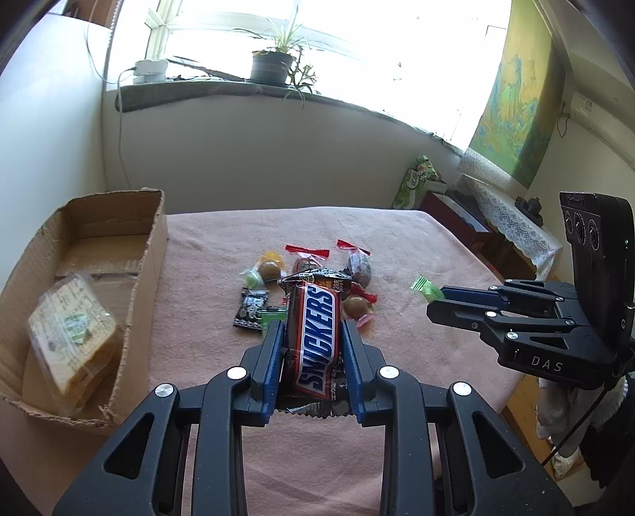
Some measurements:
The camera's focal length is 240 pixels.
Question: Range to pixel <115, 307> (cm)? No need to be exact. Answer in JSON.
Answer: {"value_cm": 18}

Question: Of the pink tablecloth at <397, 246> and the cardboard box at <154, 246>, which one is farther from the camera? Answer in JSON.
Answer: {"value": "pink tablecloth"}

Question: Not the pixel distance, the real one: how far is the cardboard box at <154, 246> from the potted plant at <274, 63> (cm)? No need to be exact. Answer in JSON.
Answer: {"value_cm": 67}

Question: From the camera, how far is the potted plant at <274, 63> (cm)? No need to be exact. Answer in JSON.
Answer: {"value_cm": 54}

